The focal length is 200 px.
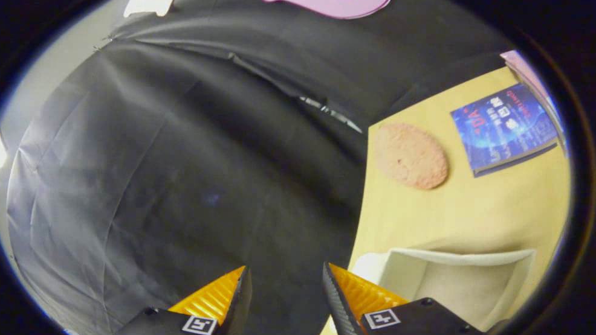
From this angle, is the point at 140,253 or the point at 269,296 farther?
the point at 269,296

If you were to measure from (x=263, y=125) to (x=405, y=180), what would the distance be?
1.447ft

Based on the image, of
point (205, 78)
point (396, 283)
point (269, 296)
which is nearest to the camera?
point (396, 283)

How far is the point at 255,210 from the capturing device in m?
0.513

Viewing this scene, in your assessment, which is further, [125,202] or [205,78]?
[205,78]

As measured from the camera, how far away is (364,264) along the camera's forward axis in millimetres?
402

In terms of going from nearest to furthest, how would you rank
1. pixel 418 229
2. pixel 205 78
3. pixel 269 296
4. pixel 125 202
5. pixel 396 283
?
pixel 396 283 < pixel 418 229 < pixel 125 202 < pixel 269 296 < pixel 205 78

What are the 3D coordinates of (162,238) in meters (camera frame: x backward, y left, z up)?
(-0.395, 0.352, -0.202)

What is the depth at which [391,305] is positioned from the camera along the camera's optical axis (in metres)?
0.068

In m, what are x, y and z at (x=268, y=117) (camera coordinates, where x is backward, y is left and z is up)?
(-0.609, 0.092, 0.185)

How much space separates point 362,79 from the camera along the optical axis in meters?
0.562

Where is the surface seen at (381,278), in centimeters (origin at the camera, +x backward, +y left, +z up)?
(-19.0, -10.6, -15.0)

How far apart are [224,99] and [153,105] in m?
0.236

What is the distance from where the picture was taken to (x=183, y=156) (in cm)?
48.3

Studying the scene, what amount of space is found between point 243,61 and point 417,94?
592mm

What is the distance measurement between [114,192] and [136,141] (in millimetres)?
183

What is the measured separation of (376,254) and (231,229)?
0.371m

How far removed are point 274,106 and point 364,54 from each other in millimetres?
346

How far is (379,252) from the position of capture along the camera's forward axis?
1.301ft

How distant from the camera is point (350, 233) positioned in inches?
23.24

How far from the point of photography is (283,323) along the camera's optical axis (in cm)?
42.8

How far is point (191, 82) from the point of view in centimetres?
54.0

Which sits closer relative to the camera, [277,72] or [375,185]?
[375,185]
